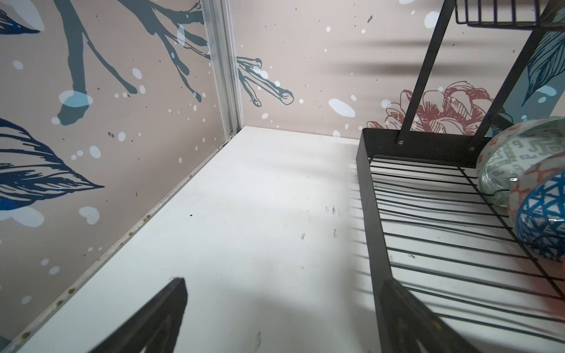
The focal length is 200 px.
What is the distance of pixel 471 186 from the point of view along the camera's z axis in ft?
0.976

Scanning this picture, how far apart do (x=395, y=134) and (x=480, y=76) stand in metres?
0.222

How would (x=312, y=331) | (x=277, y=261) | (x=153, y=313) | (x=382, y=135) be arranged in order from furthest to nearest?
(x=382, y=135) → (x=277, y=261) → (x=312, y=331) → (x=153, y=313)

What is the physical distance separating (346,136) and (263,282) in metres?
0.382

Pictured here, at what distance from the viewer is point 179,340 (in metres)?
0.166

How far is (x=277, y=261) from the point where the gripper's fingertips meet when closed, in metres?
0.131

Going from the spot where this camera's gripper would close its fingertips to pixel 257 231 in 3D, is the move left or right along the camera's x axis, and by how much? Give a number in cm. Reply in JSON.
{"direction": "left", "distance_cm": 2.9}

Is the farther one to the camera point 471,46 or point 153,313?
point 471,46

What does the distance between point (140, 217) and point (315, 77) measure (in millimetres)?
423

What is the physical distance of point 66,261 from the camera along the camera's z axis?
24.3cm

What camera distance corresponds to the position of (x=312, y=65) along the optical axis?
0.429 metres

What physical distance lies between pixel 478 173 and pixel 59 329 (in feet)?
1.571

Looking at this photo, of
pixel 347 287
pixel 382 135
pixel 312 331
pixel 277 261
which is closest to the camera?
pixel 312 331

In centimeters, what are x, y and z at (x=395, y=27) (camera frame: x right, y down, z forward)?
(20.8, -24.7, 36.3)

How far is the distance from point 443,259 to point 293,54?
0.416 metres

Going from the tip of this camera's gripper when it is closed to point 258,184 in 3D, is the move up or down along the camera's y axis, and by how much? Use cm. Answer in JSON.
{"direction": "up", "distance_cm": 3.3}

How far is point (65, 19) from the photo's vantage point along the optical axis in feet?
0.694

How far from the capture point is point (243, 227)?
0.256 m

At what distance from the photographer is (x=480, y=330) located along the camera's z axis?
16.7 centimetres

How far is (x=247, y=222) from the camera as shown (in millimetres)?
262

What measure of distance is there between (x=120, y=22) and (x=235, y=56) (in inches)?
9.17

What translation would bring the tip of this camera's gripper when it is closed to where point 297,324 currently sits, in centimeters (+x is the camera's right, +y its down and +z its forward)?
(1.4, 7.4, 7.9)

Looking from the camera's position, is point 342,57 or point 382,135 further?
point 342,57

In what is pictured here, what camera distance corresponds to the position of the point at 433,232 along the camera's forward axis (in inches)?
9.58

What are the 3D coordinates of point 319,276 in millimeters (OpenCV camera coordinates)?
(39, 102, 206)

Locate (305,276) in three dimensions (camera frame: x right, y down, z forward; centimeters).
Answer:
(2.4, 10.1, 20.6)

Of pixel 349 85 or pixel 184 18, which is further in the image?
pixel 349 85
